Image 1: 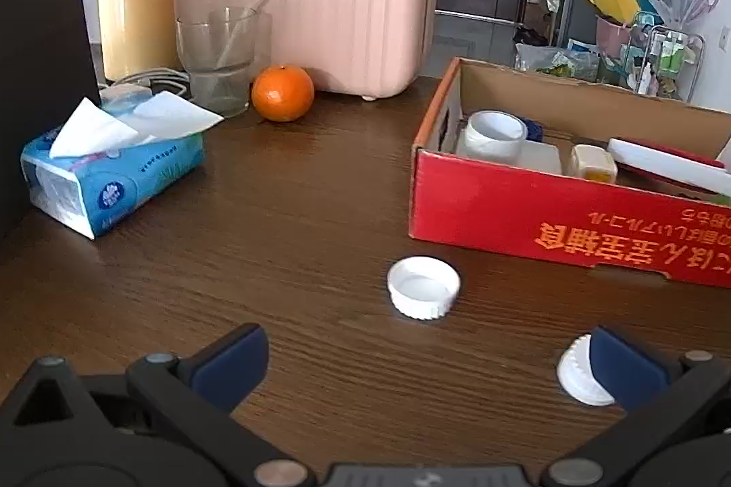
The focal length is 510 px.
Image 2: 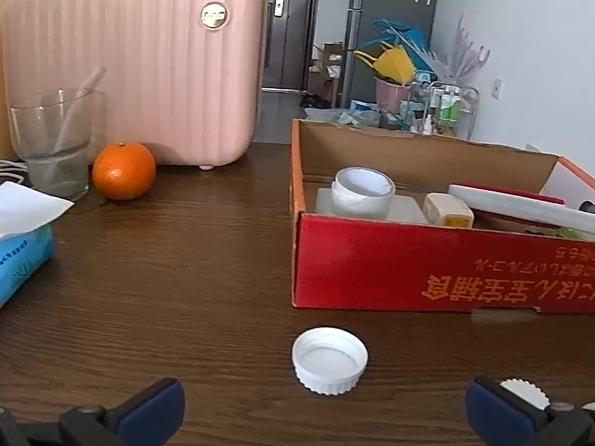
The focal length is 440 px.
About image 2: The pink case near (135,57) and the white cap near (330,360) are 37.0 cm apart.
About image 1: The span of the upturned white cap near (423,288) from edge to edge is 4.4 cm.
